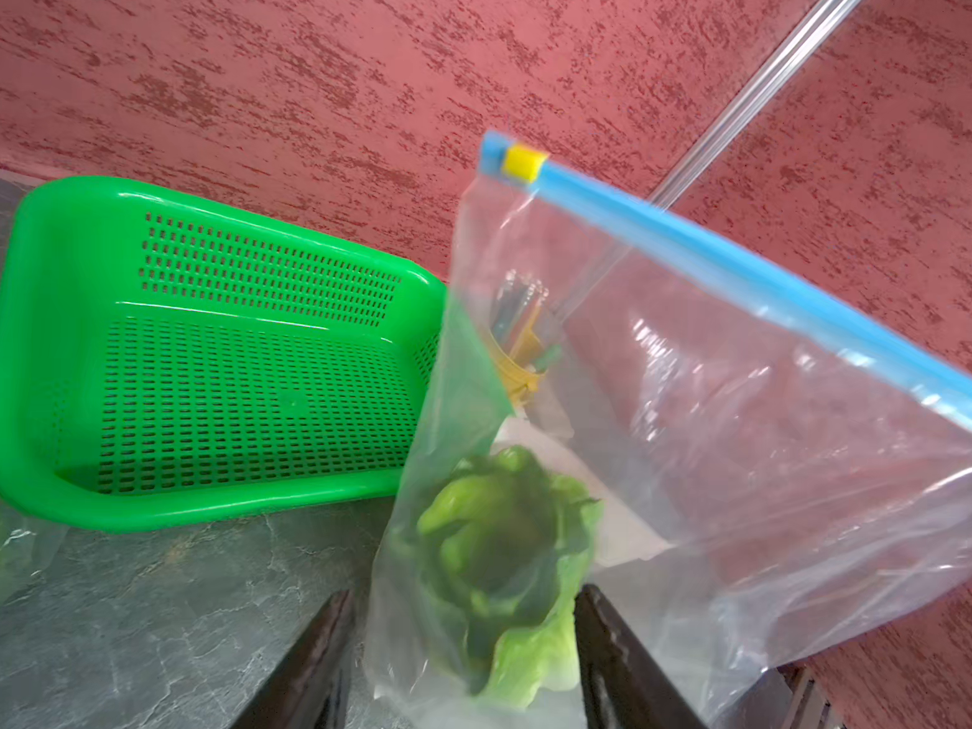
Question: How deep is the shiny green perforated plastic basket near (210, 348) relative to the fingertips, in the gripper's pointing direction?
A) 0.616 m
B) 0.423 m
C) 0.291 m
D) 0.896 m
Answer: C) 0.291 m

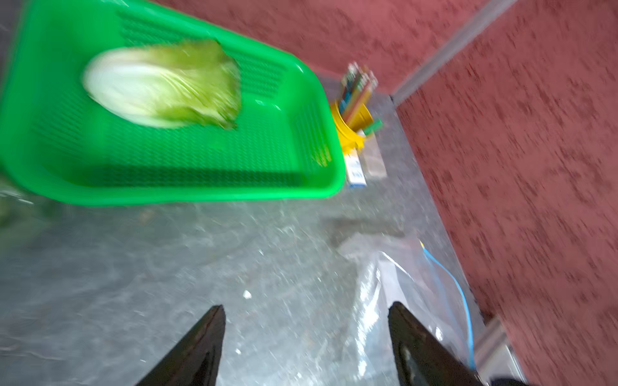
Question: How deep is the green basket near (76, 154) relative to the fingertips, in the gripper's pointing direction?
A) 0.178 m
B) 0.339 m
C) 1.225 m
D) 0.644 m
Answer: A) 0.178 m

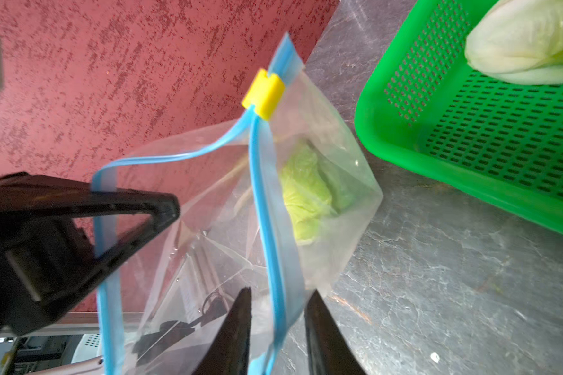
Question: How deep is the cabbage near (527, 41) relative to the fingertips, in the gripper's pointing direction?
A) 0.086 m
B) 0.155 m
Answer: B) 0.155 m

